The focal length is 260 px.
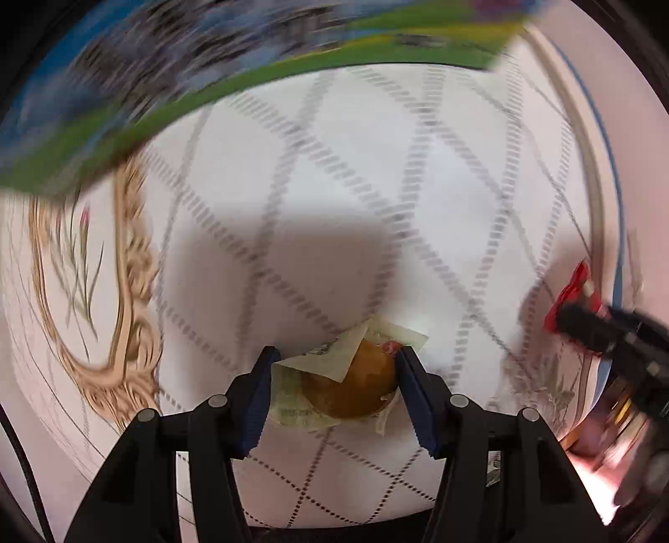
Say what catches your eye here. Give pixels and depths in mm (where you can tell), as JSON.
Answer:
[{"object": "white tablecloth", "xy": [334, 217], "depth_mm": 103}, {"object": "clear-wrapped golden-brown pastry", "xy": [349, 386]}]

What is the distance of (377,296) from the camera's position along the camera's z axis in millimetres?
107

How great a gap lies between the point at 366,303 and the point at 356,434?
0.241ft

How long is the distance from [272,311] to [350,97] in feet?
0.343

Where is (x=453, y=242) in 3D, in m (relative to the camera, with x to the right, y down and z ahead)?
(0.052, -0.019, 0.105)

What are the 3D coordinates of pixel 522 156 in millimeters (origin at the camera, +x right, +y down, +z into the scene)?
(102, -72, 101)

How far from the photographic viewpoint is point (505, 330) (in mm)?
112

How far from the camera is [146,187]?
0.098m

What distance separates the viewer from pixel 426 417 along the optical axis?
0.228 ft

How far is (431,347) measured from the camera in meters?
0.112

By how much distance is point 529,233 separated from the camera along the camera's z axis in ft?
0.350

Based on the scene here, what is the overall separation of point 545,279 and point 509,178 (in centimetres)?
6.0

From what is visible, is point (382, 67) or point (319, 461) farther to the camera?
point (319, 461)

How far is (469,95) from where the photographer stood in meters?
0.097

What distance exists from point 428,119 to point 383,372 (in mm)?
117

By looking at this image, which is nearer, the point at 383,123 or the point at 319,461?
the point at 383,123

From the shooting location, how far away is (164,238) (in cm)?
10.2
